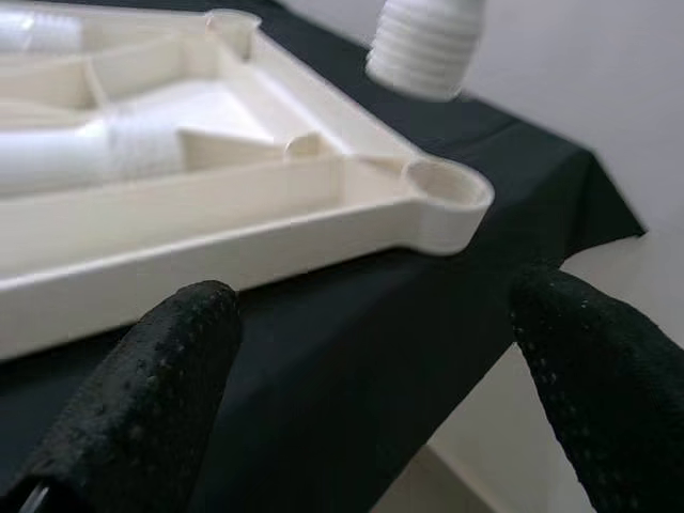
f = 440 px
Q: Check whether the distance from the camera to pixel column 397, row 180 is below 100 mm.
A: No.
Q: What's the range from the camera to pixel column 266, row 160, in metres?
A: Depth: 0.254 m.
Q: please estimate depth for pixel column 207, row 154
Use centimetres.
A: Roughly 23.6 cm from the viewpoint.
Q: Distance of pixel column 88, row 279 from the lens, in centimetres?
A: It's roughly 14.1 cm from the lens.
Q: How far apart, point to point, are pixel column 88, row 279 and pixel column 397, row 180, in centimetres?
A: I get 16.3 cm.
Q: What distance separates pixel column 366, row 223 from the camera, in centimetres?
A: It's 21.0 cm away.
